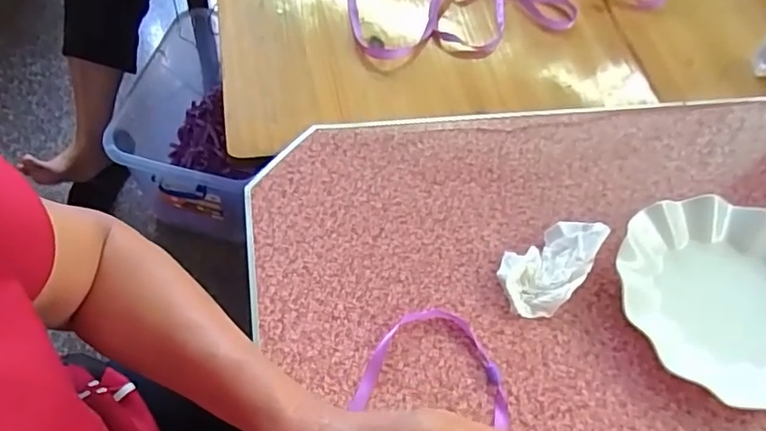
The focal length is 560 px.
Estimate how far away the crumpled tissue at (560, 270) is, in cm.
46.5
